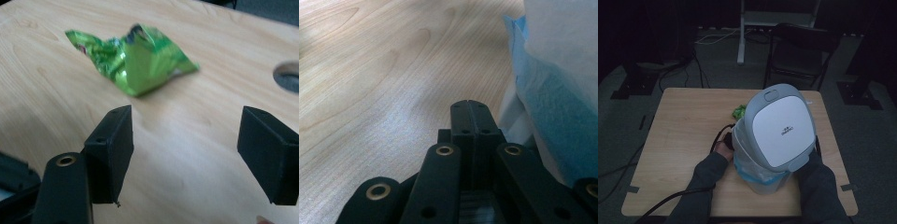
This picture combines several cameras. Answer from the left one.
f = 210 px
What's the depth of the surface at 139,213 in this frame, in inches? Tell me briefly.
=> The surface at 139,213 lies at roughly 6.5 in from the camera.
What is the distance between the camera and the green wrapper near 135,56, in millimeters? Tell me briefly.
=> Seen from the camera, the green wrapper near 135,56 lies at a depth of 187 mm.
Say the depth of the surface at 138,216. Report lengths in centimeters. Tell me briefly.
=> The camera is separated from the surface at 138,216 by 16.3 cm.
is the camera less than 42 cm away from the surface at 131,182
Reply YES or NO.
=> YES.
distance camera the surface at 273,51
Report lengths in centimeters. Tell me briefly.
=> From the lens, the surface at 273,51 is about 24.2 cm away.
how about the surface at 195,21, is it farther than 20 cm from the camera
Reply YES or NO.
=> YES.
